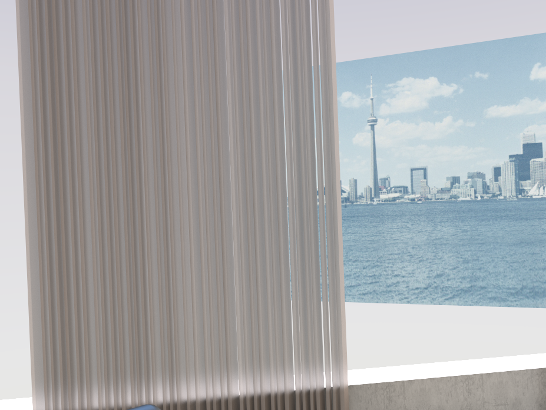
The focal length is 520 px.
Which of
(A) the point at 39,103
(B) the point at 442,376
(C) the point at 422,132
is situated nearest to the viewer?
(A) the point at 39,103

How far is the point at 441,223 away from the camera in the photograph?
2972 centimetres

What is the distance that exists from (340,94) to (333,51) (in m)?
30.9

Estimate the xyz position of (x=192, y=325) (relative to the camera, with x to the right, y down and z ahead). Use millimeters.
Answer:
(-294, 439, 1903)

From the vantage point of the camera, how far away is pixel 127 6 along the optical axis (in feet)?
6.13

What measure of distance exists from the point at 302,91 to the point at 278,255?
618mm

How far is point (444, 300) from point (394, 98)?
12133mm

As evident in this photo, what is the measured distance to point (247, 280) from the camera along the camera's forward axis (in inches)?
75.5

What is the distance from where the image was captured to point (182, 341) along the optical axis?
1.89 m

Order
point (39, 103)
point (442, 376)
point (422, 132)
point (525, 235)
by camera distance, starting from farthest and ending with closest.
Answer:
point (422, 132), point (525, 235), point (442, 376), point (39, 103)

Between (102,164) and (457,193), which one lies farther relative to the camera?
(457,193)

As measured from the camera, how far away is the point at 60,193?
1.82 metres

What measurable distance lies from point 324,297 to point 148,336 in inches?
25.7

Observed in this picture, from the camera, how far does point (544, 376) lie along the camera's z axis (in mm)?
2125

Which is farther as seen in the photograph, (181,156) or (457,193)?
(457,193)

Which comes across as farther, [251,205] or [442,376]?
[442,376]

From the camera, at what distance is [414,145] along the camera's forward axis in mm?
30288

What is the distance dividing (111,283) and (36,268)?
0.86 feet

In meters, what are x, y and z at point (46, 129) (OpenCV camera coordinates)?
(-0.78, -0.26, 1.82)

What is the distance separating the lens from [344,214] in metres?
31.9

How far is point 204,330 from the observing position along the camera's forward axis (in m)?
1.87

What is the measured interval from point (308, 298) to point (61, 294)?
87cm

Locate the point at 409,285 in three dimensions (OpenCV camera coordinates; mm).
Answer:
(7990, 4755, 30440)
